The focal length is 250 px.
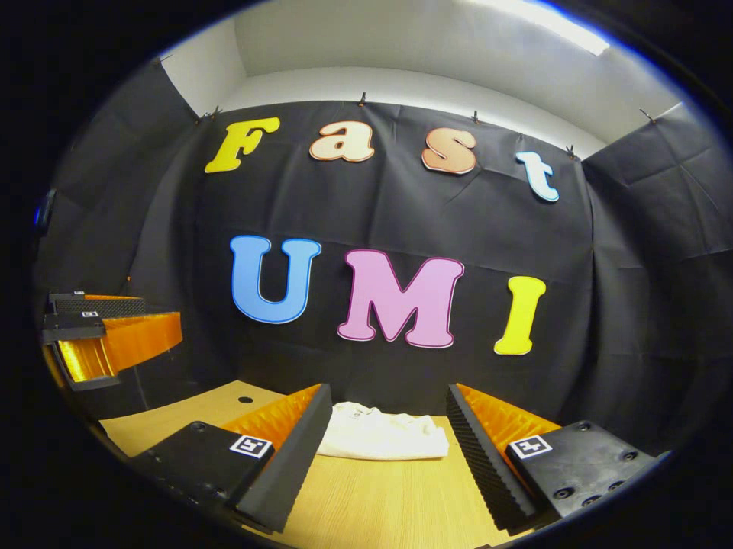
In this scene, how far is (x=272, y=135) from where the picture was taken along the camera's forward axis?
0.76m

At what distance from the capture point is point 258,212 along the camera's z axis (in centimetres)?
74.8

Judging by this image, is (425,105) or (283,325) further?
(425,105)

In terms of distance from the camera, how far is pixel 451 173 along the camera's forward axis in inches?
29.78

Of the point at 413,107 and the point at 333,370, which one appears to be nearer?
the point at 333,370

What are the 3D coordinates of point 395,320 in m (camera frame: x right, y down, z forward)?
(0.085, 0.154, 0.702)

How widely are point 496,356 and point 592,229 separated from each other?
0.76m

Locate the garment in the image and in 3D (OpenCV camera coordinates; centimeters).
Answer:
(382, 441), at (2.7, 49.0, 49.4)

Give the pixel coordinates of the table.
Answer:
(389, 503)

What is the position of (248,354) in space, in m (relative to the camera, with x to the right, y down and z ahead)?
(-0.436, 0.321, 0.772)

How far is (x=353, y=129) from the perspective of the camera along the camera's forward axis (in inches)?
31.92

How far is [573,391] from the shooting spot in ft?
2.00

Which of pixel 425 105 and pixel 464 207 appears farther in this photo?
pixel 425 105

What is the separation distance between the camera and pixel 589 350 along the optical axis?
62.5cm

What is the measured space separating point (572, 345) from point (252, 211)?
1.29 metres

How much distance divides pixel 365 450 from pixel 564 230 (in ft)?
3.45

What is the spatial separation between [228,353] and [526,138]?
1.64m

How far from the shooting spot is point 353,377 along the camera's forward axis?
735 millimetres

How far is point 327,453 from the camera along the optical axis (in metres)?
0.42
